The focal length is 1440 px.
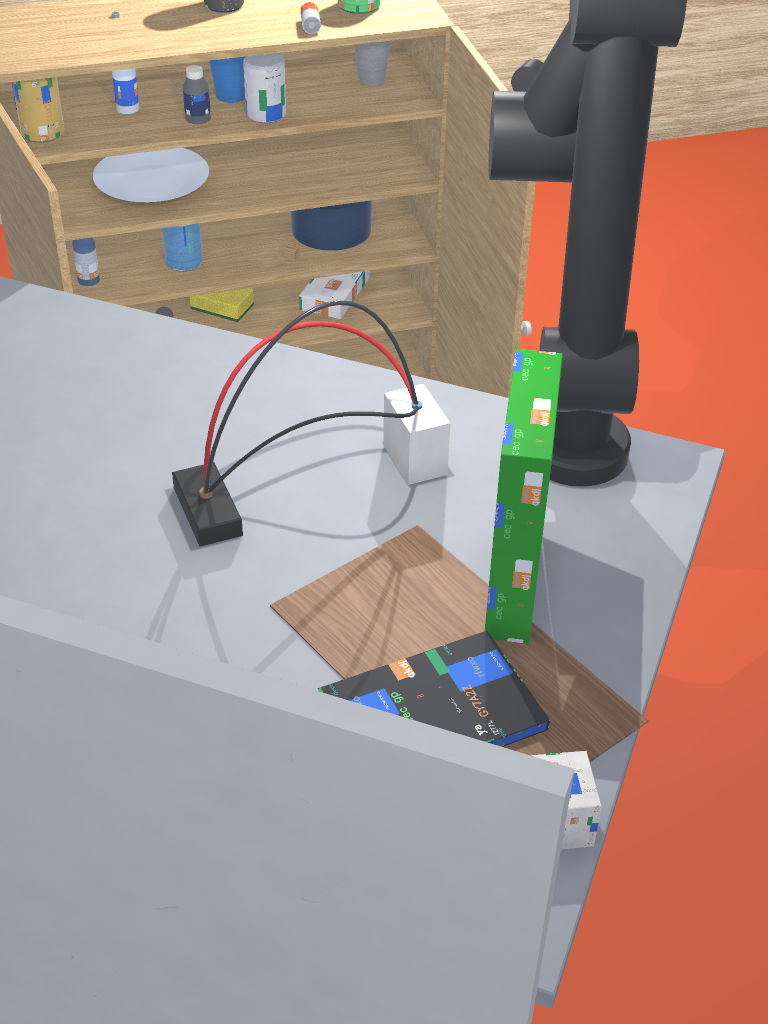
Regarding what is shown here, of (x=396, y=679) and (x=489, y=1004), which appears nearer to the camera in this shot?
(x=489, y=1004)

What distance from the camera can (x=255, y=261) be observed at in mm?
2887

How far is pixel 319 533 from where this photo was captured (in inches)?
70.27

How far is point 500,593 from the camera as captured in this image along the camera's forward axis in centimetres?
160.2

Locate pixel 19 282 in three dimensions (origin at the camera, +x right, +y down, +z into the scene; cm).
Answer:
(-55.3, -34.8, 218.2)

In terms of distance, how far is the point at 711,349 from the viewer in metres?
3.259

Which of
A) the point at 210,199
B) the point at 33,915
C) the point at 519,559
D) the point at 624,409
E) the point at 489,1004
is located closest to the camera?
the point at 489,1004

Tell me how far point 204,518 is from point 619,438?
549mm

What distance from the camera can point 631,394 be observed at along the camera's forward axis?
1770 mm

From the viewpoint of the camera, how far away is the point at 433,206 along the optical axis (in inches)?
113.04

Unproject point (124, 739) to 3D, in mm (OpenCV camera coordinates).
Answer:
(-160, 140, 887)

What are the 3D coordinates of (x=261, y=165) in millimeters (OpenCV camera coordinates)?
(-243, -687, 2852)

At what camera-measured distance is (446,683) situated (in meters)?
1.584

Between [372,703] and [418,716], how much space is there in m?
0.053

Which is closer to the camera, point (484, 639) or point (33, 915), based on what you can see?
point (33, 915)

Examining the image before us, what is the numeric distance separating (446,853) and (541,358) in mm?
846

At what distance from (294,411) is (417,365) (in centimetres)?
123.9

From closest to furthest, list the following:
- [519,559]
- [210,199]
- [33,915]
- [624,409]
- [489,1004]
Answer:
[489,1004]
[33,915]
[519,559]
[624,409]
[210,199]

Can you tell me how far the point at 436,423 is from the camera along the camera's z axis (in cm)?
180.5

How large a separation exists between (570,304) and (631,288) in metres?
1.758

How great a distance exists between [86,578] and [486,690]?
19.82 inches

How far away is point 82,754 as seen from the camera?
91.6cm

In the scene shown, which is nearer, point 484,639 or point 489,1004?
point 489,1004
